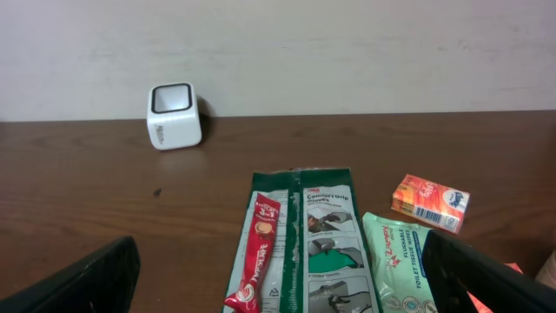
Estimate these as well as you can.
Between the orange tissue pack at (426, 200) and the packet at (241, 300), the end-of-arm tool is nearest to the packet.
Horizontally, the pale green wipes pack at (396, 237) is offset from the gripper to the right.
The gripper's remaining advance to be level with the pale green wipes pack at (396, 237) is 14.3 cm.
